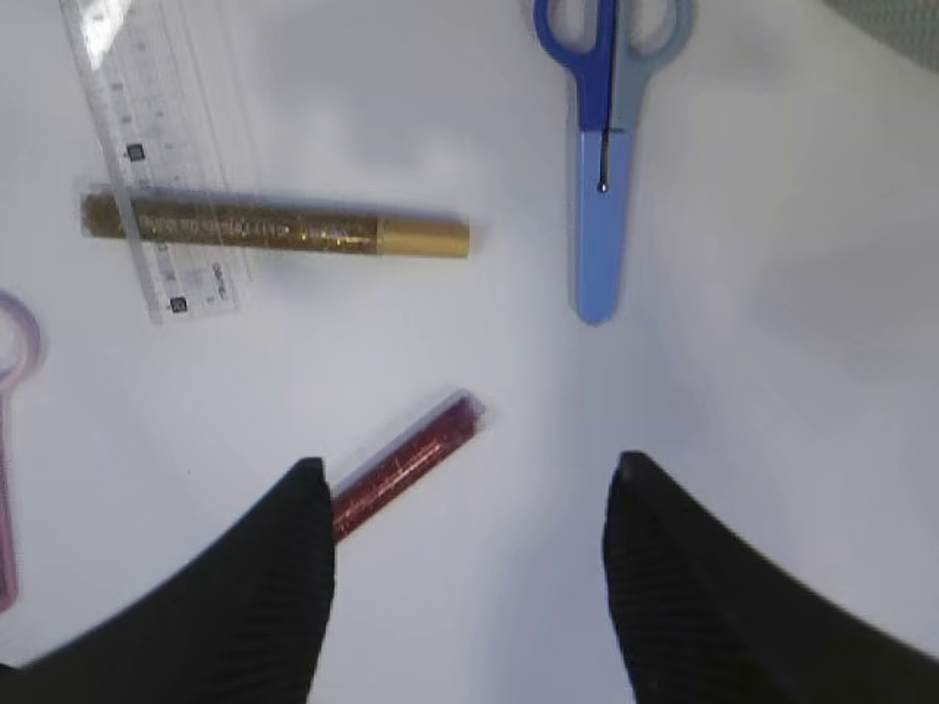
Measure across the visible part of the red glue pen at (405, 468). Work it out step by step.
Actual size ≈ 1.6 cm
Edges: (390, 450), (416, 482)
Size in pixels = √((416 - 390)² + (482 - 450)²) = 41 px
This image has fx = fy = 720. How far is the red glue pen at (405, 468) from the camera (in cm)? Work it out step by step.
Distance from the camera = focal length × actual size / size in pixels = 720 × 1.6 / 41 = 28.1 cm
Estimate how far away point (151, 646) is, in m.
0.069
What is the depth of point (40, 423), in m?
0.270
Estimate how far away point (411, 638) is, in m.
0.302
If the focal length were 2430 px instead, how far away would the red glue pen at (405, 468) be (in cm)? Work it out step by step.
Distance from the camera = focal length × actual size / size in pixels = 2430 × 1.6 / 41 = 94.8 cm
